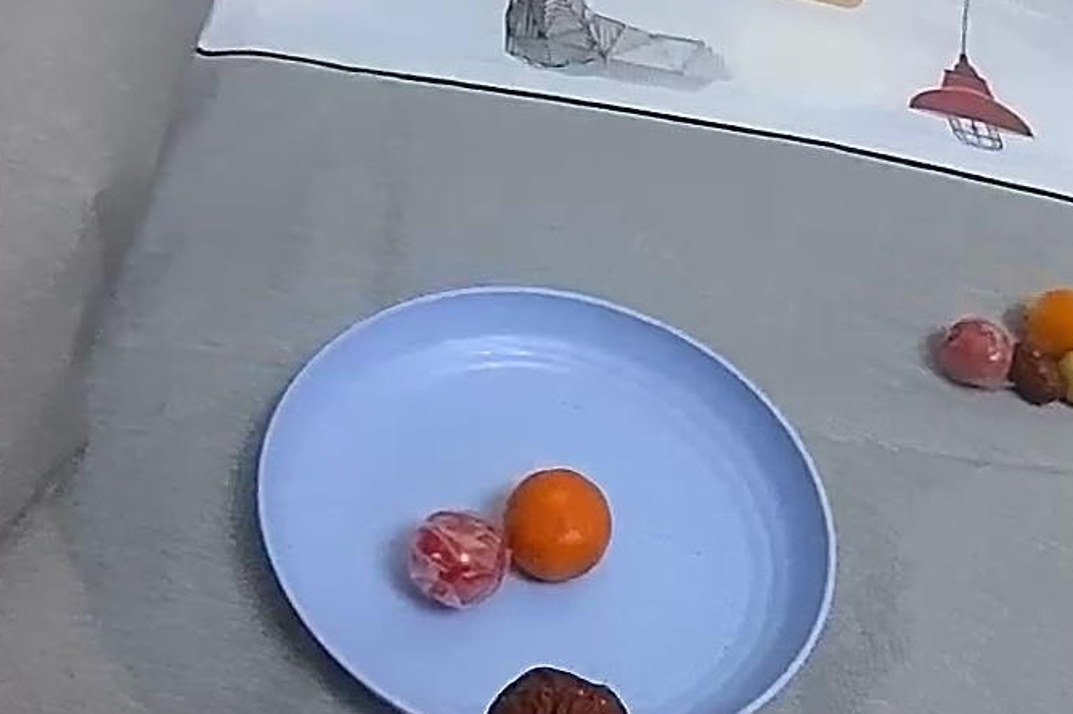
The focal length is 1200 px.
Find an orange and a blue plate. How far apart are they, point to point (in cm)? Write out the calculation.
Orange: pixel (556, 514), depth ~ 40.0 cm
Blue plate: pixel (468, 390), depth ~ 45.2 cm
Gap across the image ~ 5.8 cm
Depth gap = 45.2 - 40.0 = 5.2 cm
Straight-line distance = sqrt(gap across the image**2 + depth gap**2) = sqrt(5.8**2 + 5.2**2) = 7.8 cm
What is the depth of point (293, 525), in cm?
39.7
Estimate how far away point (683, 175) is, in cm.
57.4
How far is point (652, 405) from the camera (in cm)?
46.4
